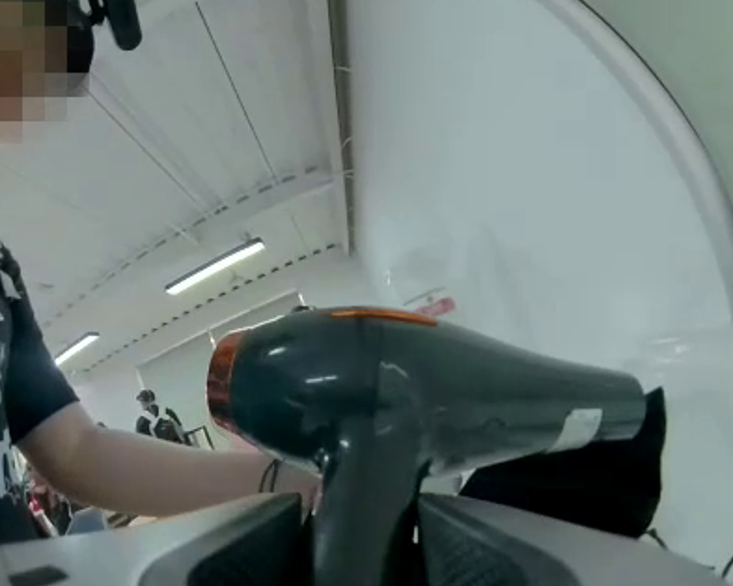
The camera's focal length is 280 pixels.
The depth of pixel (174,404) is 3.79 m.
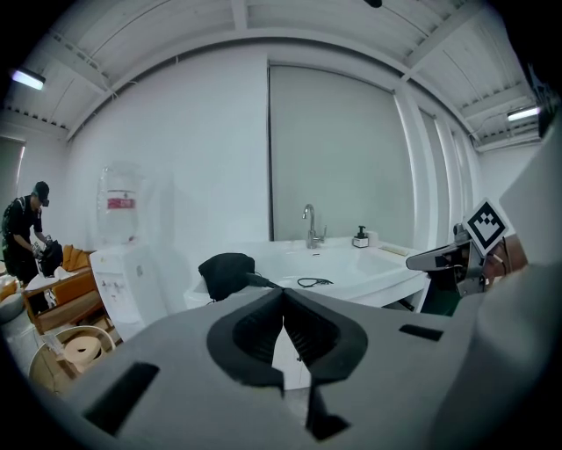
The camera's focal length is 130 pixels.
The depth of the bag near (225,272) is 0.35 m.
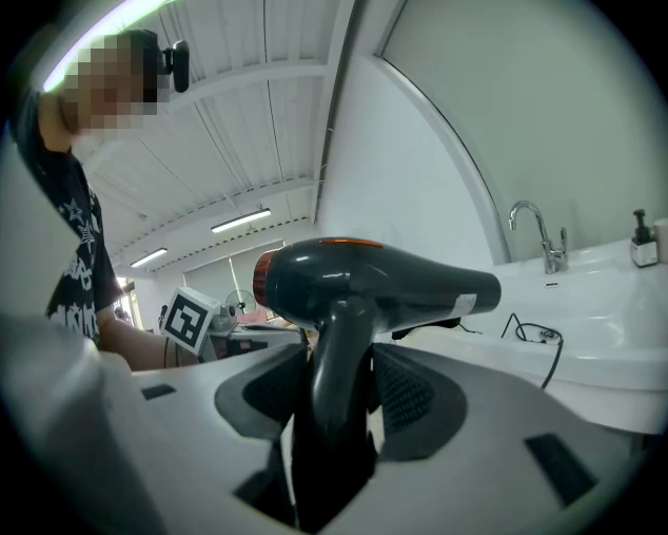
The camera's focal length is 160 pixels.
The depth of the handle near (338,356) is 0.08 m.
